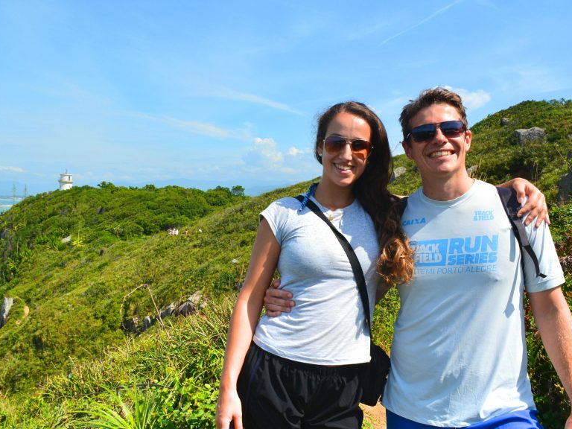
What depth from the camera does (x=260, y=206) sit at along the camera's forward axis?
20.8 meters

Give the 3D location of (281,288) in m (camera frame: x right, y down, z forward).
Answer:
(-0.02, 0.33, 1.99)

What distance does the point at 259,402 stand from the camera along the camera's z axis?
6.14 ft

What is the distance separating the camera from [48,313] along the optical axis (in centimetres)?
1515

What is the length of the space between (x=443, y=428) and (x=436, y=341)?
0.34 metres

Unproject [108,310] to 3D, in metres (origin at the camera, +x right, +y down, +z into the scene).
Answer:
(-5.41, 2.91, 13.27)

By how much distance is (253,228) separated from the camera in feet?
56.8

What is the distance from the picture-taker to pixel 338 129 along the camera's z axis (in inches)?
83.0

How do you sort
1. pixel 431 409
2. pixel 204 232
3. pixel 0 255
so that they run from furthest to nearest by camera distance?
pixel 0 255
pixel 204 232
pixel 431 409

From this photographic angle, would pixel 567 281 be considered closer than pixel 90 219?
Yes

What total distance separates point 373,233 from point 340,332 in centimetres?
48

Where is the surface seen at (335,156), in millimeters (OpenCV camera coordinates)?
(229, -272, 2071)

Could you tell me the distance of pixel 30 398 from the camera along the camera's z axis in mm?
6244

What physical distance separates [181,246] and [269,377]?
55.9 feet

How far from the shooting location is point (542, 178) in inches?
448

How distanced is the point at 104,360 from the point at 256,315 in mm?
5130

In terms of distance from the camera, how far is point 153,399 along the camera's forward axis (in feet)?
10.6

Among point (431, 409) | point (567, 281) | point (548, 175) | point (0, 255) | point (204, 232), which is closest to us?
point (431, 409)

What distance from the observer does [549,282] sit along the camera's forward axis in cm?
176

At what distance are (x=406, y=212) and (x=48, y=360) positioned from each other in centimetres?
1263

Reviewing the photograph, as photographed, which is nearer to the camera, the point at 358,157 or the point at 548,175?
the point at 358,157

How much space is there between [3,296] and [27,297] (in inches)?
94.7

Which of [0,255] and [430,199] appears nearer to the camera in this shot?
[430,199]
